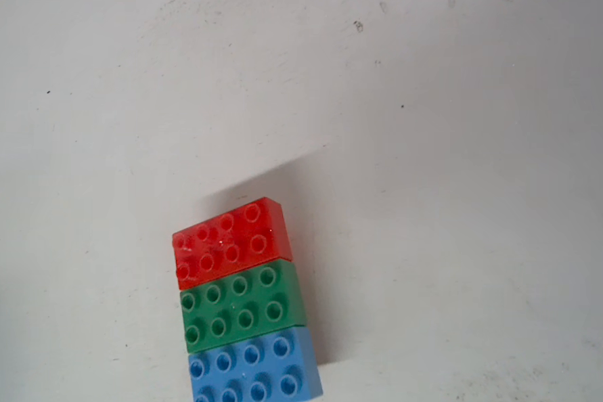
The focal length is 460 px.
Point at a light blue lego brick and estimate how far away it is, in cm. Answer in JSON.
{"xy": [260, 373], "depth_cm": 22.2}
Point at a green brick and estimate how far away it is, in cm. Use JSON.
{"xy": [246, 305], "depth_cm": 23.3}
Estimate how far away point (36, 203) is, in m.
0.38
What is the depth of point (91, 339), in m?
0.32
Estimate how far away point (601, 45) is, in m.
0.23
